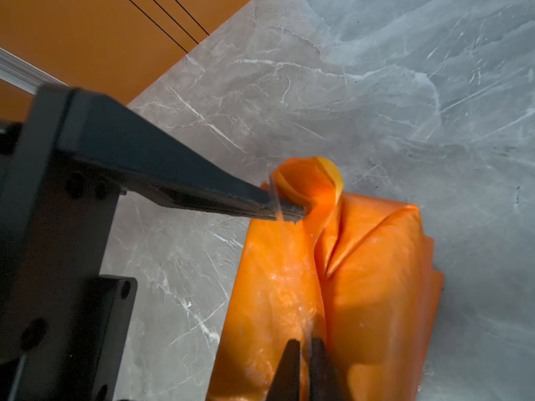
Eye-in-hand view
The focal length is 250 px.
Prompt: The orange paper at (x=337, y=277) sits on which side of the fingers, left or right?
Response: Right, no doubt.

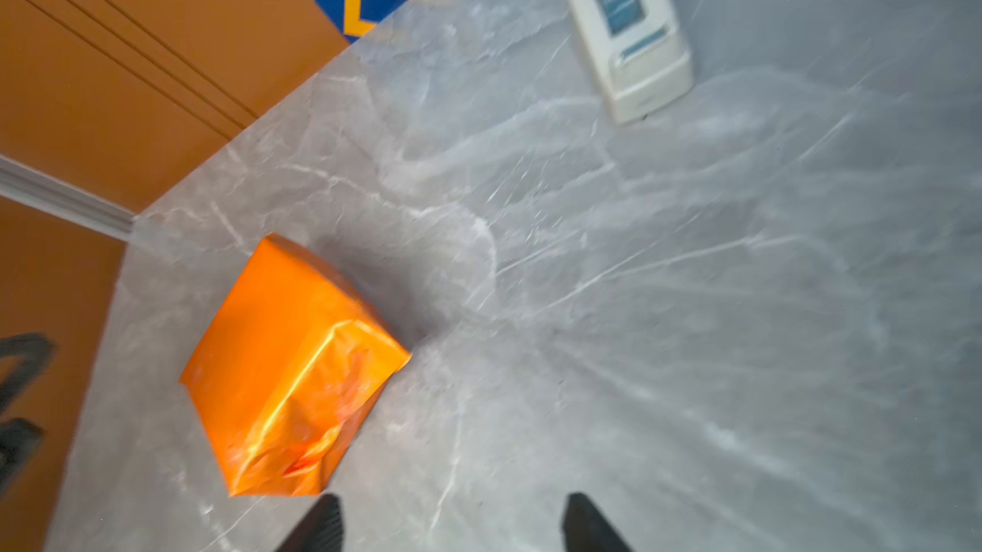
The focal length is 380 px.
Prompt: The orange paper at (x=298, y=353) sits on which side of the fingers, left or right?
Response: Left, no doubt.

